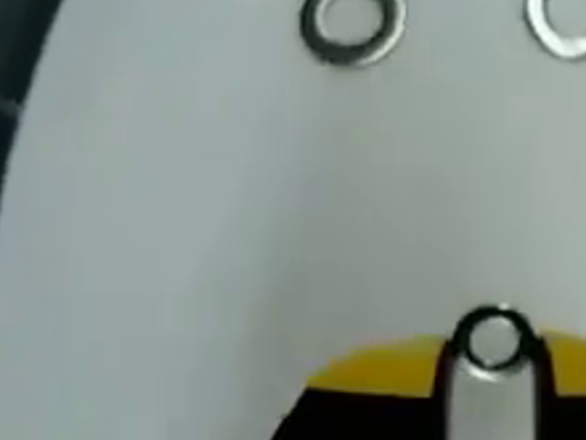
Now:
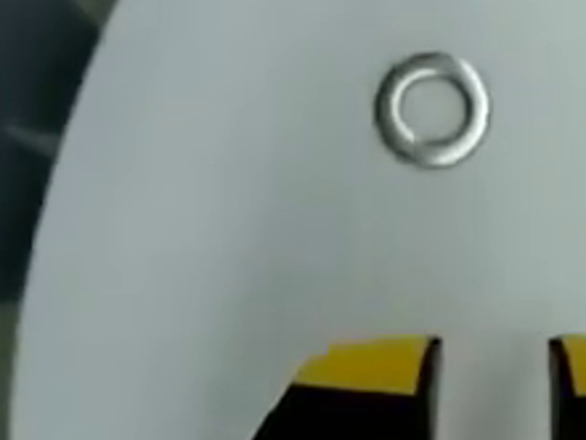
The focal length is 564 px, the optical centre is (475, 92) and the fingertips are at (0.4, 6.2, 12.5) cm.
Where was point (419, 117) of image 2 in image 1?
[341, 24]
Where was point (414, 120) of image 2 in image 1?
[336, 27]
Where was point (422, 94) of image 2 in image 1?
[345, 5]
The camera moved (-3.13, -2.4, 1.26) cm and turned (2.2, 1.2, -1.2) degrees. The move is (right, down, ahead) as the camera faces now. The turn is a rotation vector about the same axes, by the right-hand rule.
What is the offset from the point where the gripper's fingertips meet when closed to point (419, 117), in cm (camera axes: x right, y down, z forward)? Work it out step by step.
Match in image 1: (341, 24)
Lens distortion: small
With the camera's turn undone = (341, 24) rotated by (-2.2, -1.2, 1.2) degrees = (330, 43)
Parallax in x = 330 - 419 = -89 px
Pixels from centre = 330 - 475 = -145 px
Depth = (focal length * move right - pixels from centre * move ahead) / parallax = (564 * (-3.13) - (-145) * 1.26) / (-89) = (-1765.32 - (-182.7)) / (-89) = -1582.62 / (-89) = 17.8 cm
Right of the camera = (x - centre x) * depth / focal length = (419 - 475) * 17.8 / 564 = -1.8 cm
Down from the camera = (y - centre y) * depth / focal length = (117 - 92) * 17.8 / 564 = 0.8 cm
Offset = (right, down, depth) - fingertips = (-1.8, 0.8, 17.8) - (0.4, 6.2, 12.5) = (-2.2, -5.4, 5.3) cm
Is that point where the fingertips would close? no
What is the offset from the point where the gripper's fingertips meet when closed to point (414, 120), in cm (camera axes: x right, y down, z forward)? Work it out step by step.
Match in image 1: (336, 27)
Lens distortion: small
With the camera's turn undone = (336, 27) rotated by (-2.2, -1.2, 1.2) degrees = (325, 46)
Parallax in x = 325 - 414 = -89 px
Pixels from centre = 325 - 475 = -150 px
Depth = (focal length * move right - pixels from centre * move ahead) / parallax = (564 * (-3.13) - (-150) * 1.26) / (-89) = (-1765.32 - (-189)) / (-89) = -1576.32 / (-89) = 17.7 cm
Right of the camera = (x - centre x) * depth / focal length = (414 - 475) * 17.7 / 564 = -1.9 cm
Down from the camera = (y - centre y) * depth / focal length = (120 - 92) * 17.7 / 564 = 0.9 cm
Offset = (right, down, depth) - fingertips = (-1.9, 0.9, 17.7) - (0.4, 6.2, 12.5) = (-2.3, -5.3, 5.2) cm
Is that point where the fingertips would close? no
